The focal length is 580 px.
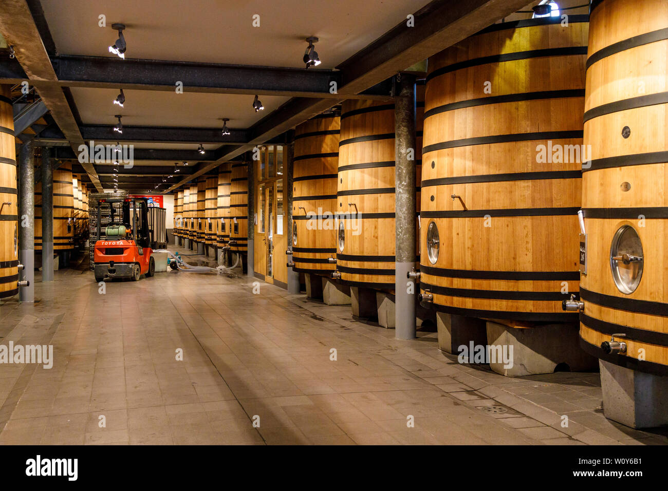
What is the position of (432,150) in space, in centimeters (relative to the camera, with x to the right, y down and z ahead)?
(113, -109, 664)

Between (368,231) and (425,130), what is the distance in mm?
2231

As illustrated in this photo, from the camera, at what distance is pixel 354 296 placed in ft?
33.1

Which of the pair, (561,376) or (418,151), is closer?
(561,376)

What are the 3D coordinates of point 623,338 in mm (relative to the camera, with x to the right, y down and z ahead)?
(2020, 648, 4059)

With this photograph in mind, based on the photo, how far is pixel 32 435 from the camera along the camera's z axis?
4363mm

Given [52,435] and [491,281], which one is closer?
[52,435]

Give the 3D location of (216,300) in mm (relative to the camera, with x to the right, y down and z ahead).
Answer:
(-2489, 1166, 12258)

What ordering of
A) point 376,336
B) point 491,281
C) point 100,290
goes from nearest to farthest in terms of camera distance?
point 491,281 → point 376,336 → point 100,290

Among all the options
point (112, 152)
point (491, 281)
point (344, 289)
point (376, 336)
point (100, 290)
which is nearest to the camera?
point (491, 281)

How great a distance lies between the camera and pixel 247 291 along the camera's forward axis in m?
14.1

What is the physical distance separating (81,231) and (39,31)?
2438cm

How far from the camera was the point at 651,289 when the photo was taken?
383cm

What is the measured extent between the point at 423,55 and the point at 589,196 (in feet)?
9.55

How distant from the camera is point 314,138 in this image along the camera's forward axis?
11.8 metres

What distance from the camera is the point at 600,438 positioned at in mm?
4242

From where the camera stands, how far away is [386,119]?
8.81m

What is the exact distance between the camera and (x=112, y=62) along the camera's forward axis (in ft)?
25.1

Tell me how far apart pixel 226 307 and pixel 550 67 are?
24.5ft

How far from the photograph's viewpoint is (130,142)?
49.5ft

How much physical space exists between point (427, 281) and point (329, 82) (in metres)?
3.45

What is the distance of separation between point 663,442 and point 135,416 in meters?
4.00

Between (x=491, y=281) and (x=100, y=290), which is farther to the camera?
(x=100, y=290)
